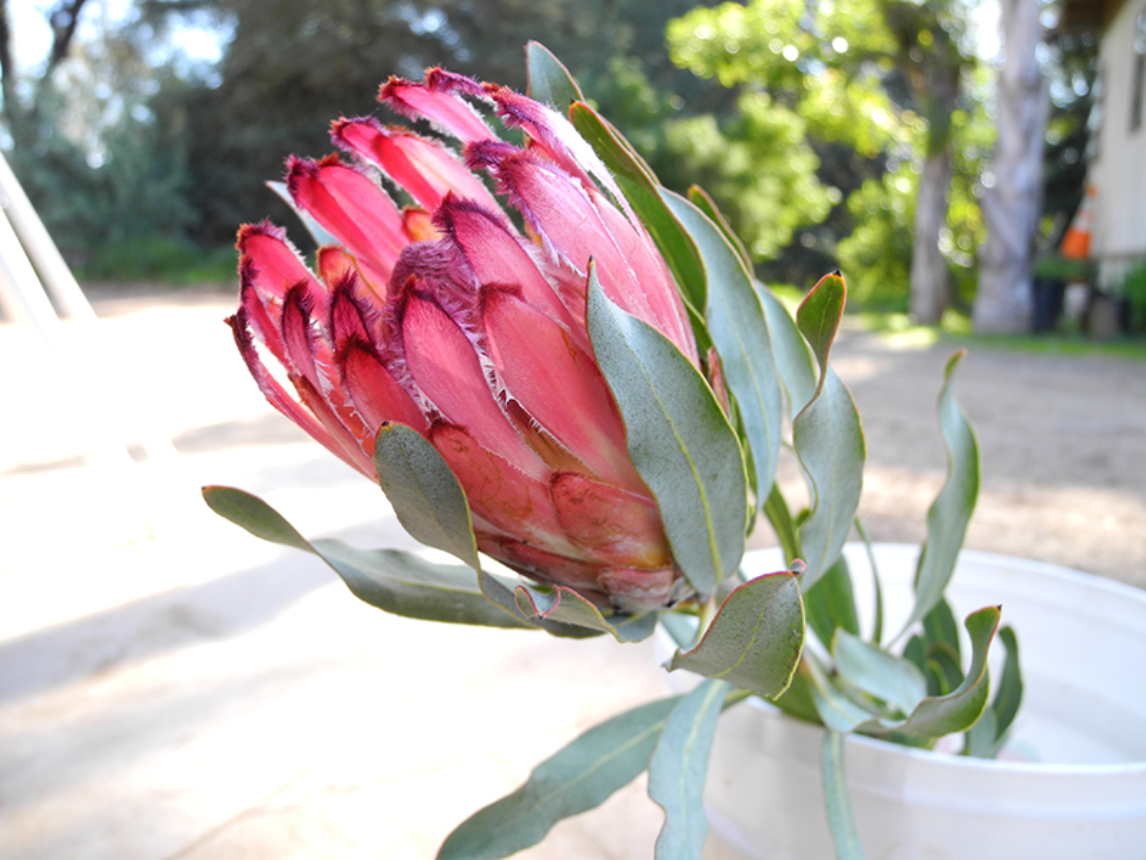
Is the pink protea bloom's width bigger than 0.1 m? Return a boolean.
false
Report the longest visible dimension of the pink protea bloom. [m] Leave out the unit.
0.116
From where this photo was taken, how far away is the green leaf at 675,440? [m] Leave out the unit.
0.234
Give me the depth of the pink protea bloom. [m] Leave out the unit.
0.232
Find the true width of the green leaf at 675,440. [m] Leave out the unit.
0.021
